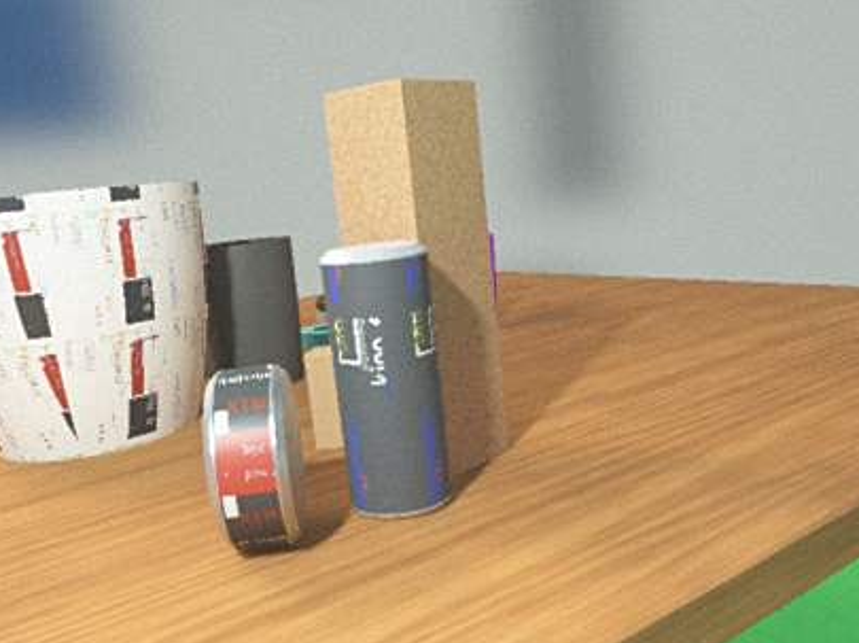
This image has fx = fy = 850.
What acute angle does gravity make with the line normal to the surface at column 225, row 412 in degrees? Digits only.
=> 44
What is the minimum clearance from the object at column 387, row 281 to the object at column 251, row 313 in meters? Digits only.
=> 0.287
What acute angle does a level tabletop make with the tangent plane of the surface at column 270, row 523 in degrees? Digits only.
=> 61
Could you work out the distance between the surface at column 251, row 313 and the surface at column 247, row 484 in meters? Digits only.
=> 0.367
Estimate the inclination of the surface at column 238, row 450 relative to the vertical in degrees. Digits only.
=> 21
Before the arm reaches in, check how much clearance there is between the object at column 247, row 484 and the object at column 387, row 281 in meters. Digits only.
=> 0.022
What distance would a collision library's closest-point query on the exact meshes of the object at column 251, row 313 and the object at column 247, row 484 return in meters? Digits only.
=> 0.281
